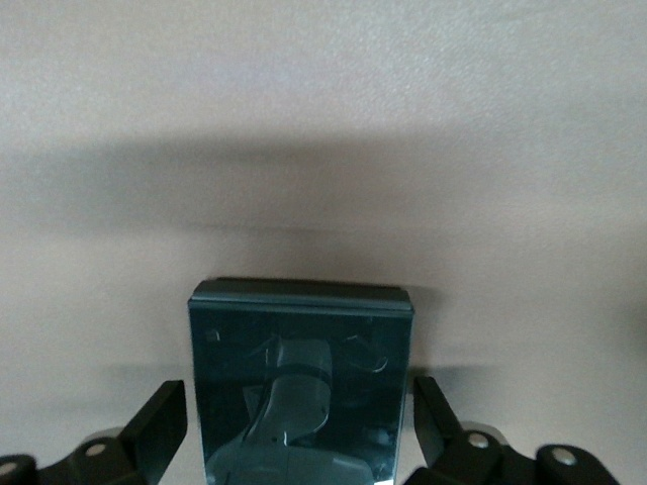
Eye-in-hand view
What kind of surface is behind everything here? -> A plain, pale greyish surface
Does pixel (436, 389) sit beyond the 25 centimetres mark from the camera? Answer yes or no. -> No
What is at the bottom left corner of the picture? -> It's a black gripper finger with silver screws in it.
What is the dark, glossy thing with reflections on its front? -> It's a flat-faced, rectangular object with a dark teal, shiny front, though exactly what it's for isn't clear.
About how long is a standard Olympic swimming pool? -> An Olympic swimming pool is 50 metres long.
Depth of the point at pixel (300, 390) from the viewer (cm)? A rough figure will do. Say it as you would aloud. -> Thirteen centimetres
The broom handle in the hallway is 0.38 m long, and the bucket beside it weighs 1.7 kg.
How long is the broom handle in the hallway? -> The broom handle is 0.38 m long.
